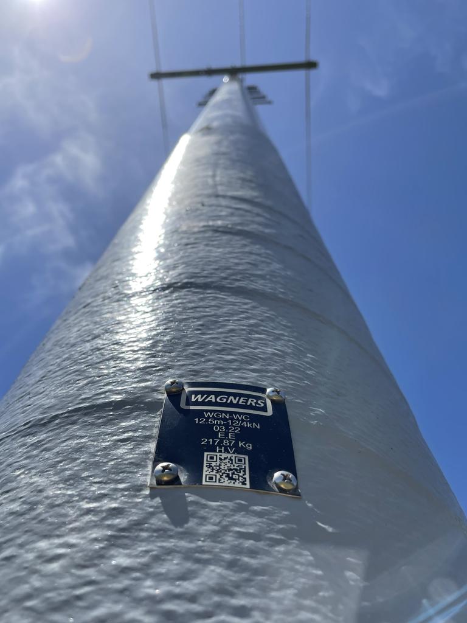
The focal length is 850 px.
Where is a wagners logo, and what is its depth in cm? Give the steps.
Location: (226, 400)
Endpoints: (182, 396), (270, 404)
Size in pixels = √((270 − 182)² + (404 − 396)²) = 88 px
True size ≈ 5.1 cm
Distance = focal length × true size / size in pixels = 850 × 5.1 / 88 = 49.3 cm
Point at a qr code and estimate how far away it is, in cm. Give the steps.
Location: (225, 469)
Endpoints: (203, 466), (249, 474)
Size in pixels = √((249 − 203)² + (474 − 466)²) = 47 px
True size ≈ 2.4 cm
Distance = focal length × true size / size in pixels = 850 × 2.4 / 47 = 43.4 cm
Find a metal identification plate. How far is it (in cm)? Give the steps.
Location: (225, 438)
Endpoints: (159, 429), (292, 448)
Size in pixels = √((292 − 159)² + (448 − 429)²) = 134 px
True size ≈ 7.4 cm
Distance = focal length × true size / size in pixels = 850 × 7.4 / 134 = 46.9 cm
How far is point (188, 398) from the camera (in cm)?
48.5
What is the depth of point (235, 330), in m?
0.554
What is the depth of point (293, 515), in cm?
42.2
